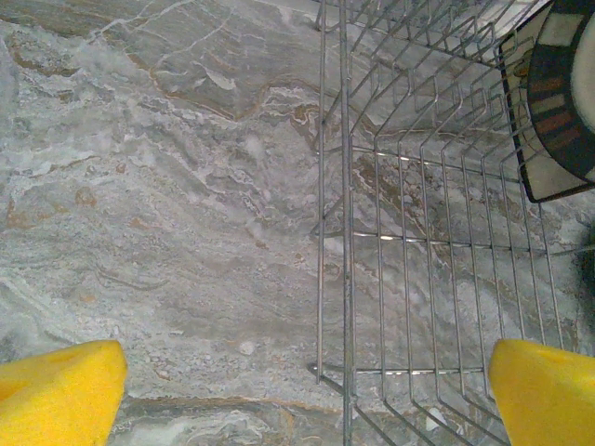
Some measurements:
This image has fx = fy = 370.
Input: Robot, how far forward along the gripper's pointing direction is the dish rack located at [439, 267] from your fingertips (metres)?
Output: 0.239 metres
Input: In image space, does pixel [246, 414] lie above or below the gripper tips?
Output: below
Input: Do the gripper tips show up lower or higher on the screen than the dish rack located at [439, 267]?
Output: lower
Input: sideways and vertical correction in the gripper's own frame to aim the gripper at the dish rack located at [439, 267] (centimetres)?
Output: 13.2 centimetres to the right, 12.2 centimetres down
